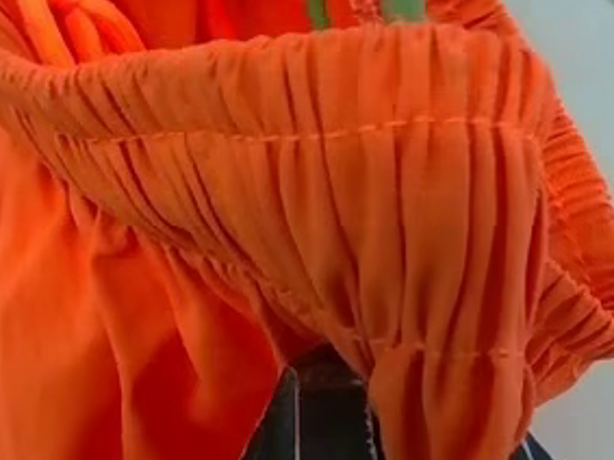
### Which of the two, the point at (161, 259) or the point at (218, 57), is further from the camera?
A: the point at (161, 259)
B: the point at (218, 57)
A

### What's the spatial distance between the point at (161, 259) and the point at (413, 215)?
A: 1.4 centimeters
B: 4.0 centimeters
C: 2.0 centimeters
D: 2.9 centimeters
B

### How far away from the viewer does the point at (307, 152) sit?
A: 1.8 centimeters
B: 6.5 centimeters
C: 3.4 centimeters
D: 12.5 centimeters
B

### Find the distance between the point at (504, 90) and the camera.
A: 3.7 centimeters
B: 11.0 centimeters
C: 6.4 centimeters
C

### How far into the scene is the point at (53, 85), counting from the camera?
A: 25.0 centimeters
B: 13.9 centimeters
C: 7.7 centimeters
C

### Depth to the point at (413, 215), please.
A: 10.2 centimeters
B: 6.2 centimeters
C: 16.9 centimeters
B

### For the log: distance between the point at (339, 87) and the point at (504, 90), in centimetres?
1.2 centimeters

